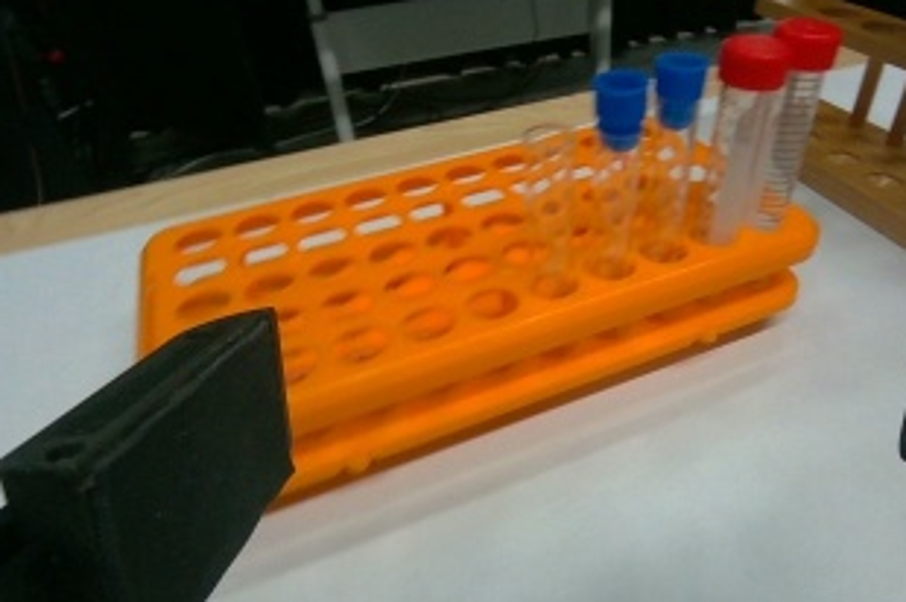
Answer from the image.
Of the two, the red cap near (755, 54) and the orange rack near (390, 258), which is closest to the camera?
The red cap
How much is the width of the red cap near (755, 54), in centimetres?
1.9 cm
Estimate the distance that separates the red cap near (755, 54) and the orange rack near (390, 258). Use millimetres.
144 mm
